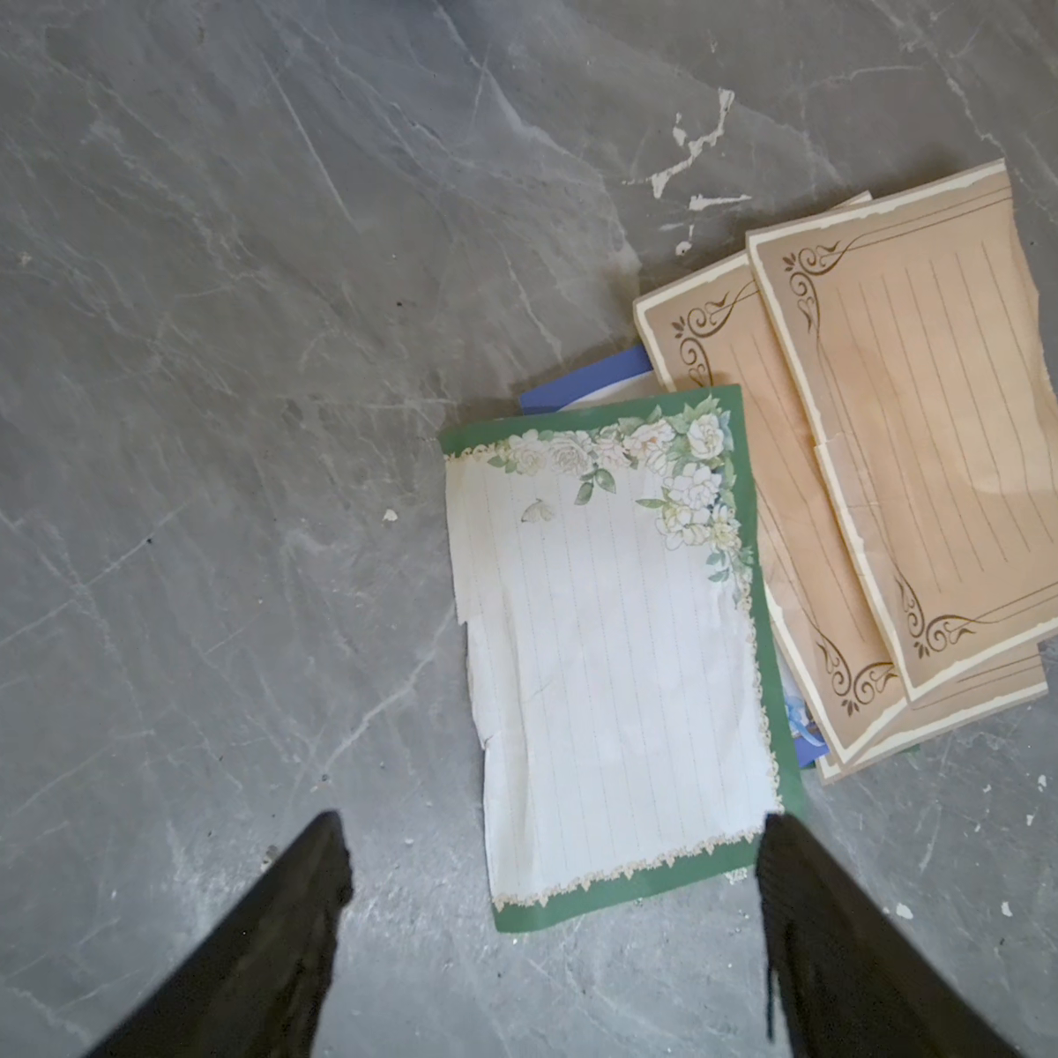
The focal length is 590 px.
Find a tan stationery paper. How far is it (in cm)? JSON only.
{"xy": [991, 553], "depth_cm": 24.8}
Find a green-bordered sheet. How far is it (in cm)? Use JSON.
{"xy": [603, 512], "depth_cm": 22.4}
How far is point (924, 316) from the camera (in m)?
0.252
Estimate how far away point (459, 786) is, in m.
0.210
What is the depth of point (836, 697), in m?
0.231
